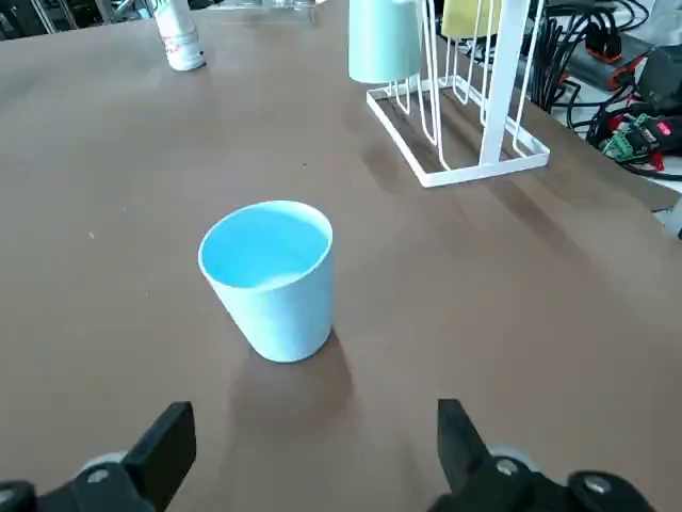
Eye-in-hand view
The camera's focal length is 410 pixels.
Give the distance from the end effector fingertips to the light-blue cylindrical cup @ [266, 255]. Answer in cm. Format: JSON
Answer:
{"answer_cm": 15.1}
